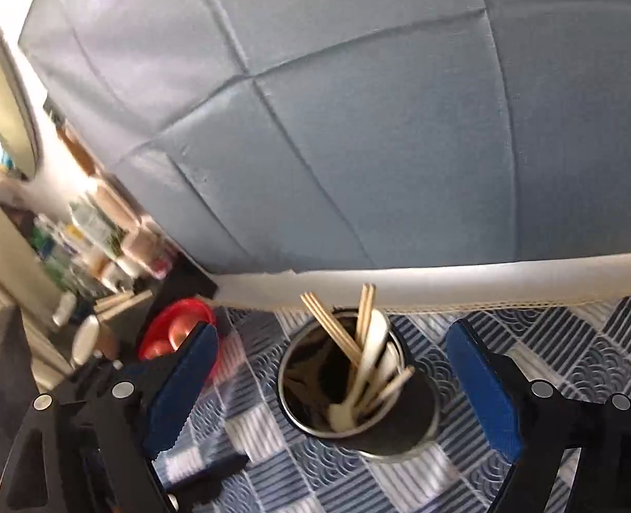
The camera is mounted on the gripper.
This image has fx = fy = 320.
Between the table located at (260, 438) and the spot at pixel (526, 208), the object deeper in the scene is the table located at (260, 438).
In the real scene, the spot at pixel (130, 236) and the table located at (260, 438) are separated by 0.450 m, point to point.
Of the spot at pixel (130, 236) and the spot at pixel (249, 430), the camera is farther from the spot at pixel (130, 236).
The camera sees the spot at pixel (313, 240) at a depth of 0.444 m.
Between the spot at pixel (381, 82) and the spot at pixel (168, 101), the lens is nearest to the spot at pixel (381, 82).
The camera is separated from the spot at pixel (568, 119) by 0.184 m.
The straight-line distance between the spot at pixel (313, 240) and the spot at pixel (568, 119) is 0.347 m.
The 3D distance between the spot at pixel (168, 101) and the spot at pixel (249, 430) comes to 0.428 m.
